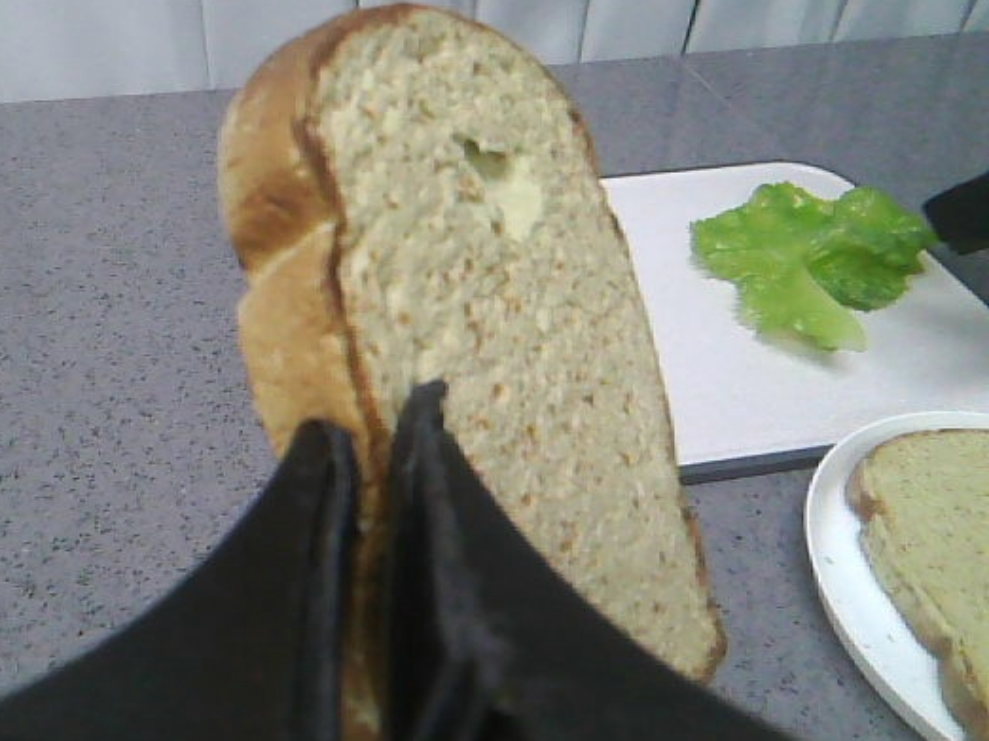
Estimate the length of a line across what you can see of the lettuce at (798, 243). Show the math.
Real size ≈ 9.7 cm
Edge pixels: (744, 204), (883, 306)
Size in the image = sqrt((883 - 744)^2 + (306 - 204)^2) = 172 px
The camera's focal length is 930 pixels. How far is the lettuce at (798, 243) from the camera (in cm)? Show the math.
Distance = focal length * real size / size in the image = 930 * 9.7 / 172 = 52.4 cm
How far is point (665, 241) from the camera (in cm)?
55.7
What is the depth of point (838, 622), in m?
0.351
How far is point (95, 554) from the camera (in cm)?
38.3
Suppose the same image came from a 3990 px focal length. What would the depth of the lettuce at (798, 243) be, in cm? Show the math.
Distance = focal length * real size / size in the image = 3990 * 9.7 / 172 = 225.0 cm
